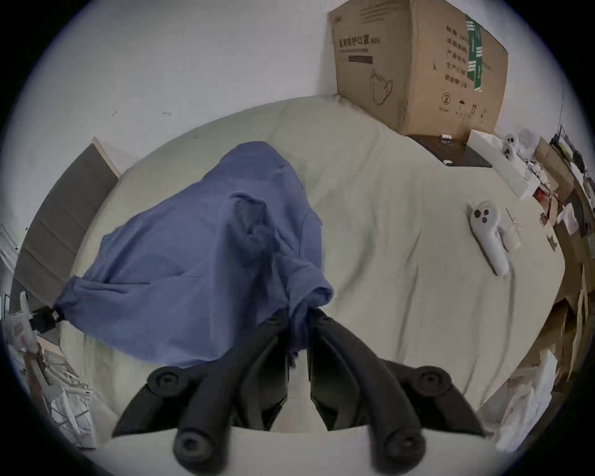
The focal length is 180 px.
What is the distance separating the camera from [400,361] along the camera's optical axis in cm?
13.6

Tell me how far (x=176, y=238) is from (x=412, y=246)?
37.6 centimetres

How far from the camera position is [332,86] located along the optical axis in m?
0.700

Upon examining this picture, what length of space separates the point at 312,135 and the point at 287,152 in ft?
0.336

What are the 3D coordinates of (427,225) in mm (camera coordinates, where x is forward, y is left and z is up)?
(220, -198, 20)

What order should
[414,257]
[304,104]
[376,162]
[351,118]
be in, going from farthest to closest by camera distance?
[304,104]
[351,118]
[376,162]
[414,257]

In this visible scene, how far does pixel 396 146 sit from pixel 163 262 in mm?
547

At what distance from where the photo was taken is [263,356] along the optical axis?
0.061m

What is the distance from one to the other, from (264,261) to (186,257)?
0.140 m

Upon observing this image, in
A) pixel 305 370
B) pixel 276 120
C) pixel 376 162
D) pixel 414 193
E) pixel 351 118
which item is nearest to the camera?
pixel 305 370

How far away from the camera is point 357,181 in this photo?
28.8 centimetres

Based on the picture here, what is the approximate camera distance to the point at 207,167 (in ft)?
1.324

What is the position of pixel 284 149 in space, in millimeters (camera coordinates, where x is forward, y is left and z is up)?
(383, 30, 209)

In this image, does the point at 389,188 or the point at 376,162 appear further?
the point at 376,162

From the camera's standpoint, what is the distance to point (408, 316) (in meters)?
0.161

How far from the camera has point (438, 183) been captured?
266 mm

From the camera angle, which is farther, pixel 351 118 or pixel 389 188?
pixel 351 118

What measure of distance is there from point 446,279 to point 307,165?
12.21 inches

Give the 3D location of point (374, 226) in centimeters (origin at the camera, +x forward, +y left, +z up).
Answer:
(23.3, -10.9, 1.6)

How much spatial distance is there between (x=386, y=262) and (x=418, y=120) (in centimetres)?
46.1

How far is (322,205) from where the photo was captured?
26.6 centimetres

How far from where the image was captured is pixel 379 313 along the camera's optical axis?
17.1cm

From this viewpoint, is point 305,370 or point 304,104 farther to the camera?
point 304,104
